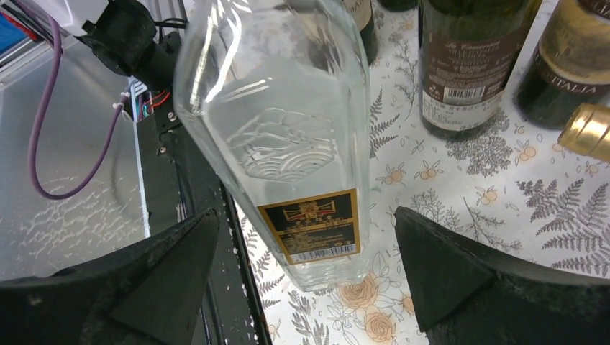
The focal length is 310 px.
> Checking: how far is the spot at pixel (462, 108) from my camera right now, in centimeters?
26.7cm
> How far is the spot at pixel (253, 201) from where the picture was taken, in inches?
5.4in
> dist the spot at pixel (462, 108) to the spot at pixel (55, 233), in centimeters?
60.0cm
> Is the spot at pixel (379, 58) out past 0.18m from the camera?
yes
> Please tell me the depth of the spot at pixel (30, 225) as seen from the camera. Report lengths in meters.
0.518m
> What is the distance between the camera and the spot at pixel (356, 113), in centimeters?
11.2cm
